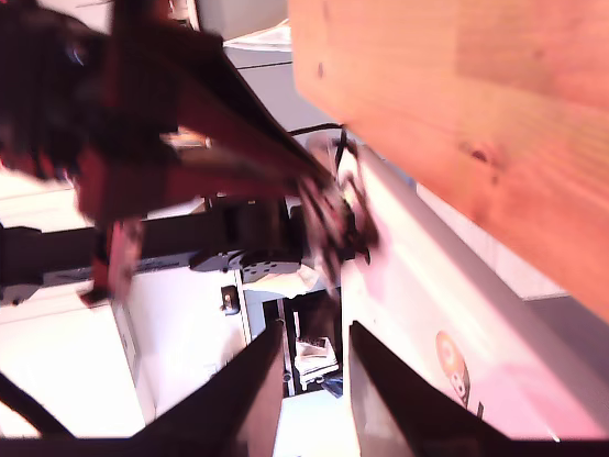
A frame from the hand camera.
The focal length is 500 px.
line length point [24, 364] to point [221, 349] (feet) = 3
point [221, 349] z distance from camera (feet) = 10
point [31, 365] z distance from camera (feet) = 9
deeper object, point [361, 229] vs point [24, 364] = point [24, 364]
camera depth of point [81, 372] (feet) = 9
